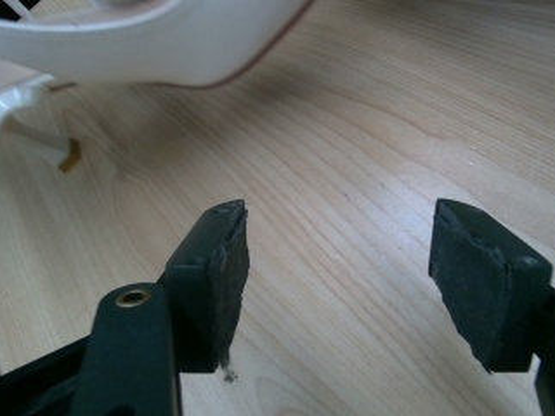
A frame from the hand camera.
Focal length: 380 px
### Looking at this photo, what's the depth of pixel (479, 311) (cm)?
7.3 centimeters

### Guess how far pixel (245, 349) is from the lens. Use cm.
16.0 centimeters

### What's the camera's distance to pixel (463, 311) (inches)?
3.1 inches

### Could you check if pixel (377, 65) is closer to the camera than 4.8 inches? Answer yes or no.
no

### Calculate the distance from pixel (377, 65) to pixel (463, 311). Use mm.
155 millimeters

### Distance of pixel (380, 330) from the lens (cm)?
14.0 centimeters

